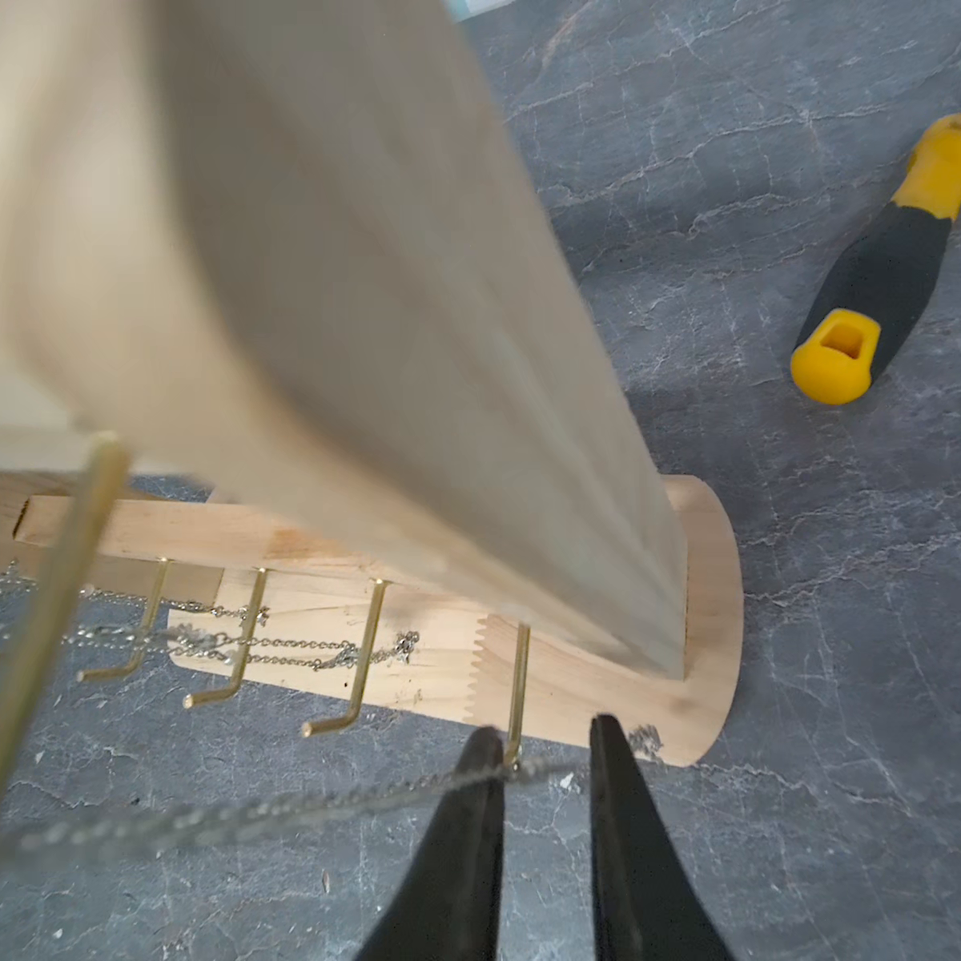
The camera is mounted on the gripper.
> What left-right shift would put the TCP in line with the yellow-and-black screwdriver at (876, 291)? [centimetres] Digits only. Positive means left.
-11.1
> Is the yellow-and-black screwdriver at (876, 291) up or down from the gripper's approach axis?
up
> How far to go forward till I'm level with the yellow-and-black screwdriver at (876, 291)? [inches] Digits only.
4.9
